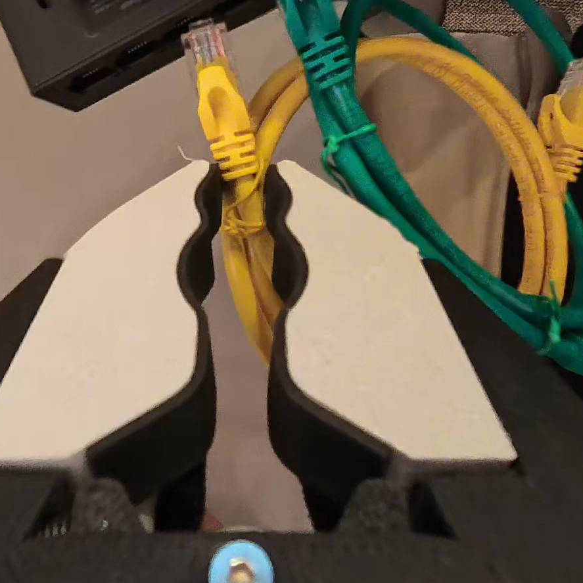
With the surface at [403, 42] as zero, what's the depth of the surface at [537, 81] in centimeters? Tell me briefly.
Answer: I'd say 22.3cm.
In terms of distance from the camera, by what margin does the surface at [457, 189] exceed the surface at [419, 539] in centimeters? Tell me briefly.
Answer: The surface at [457, 189] is 31.4cm farther back.
distance camera the surface at [432, 86]
I need it in centimeters. Tell me briefly.
Answer: The depth is 37.3cm.
If you stretched a string from the surface at [98, 484] straight to the surface at [403, 42], how long would it be in centimeters? Tell me briefly.
Answer: approx 14.4cm
Find the depth of the surface at [385, 104]. I need it in centimeters. Tell me briefly.
Answer: Its depth is about 37.4cm.
How far away from the viewer does the surface at [98, 484] sit in centimeters? Tell me briefly.
Answer: The camera is 6.2cm from the surface at [98, 484].
Estimate, in the real 3D scene, the distance from the surface at [419, 539] to the surface at [537, 81]. I need it in centimeters. Tell me briefly.
Answer: It's about 39.9cm.
